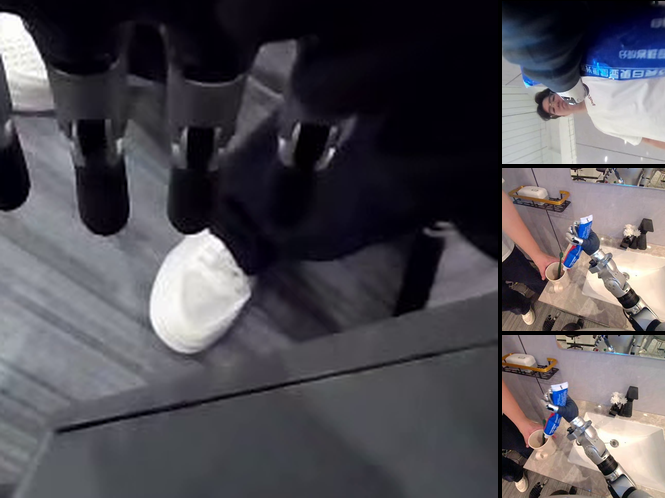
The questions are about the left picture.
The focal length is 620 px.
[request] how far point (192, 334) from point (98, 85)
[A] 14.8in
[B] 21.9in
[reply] [B] 21.9in
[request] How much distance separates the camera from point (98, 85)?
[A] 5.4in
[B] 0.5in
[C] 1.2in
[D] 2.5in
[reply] [A] 5.4in
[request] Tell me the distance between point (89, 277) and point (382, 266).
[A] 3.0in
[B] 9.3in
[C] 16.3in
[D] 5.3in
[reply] [C] 16.3in
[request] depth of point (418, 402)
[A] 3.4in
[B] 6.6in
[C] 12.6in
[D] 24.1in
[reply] [B] 6.6in
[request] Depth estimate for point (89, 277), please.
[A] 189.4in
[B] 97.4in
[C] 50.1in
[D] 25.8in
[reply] [D] 25.8in
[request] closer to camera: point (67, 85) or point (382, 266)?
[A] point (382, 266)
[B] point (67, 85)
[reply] [B] point (67, 85)
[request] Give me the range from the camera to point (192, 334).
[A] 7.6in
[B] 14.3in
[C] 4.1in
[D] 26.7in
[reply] [D] 26.7in
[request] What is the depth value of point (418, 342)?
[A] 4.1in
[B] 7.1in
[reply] [B] 7.1in
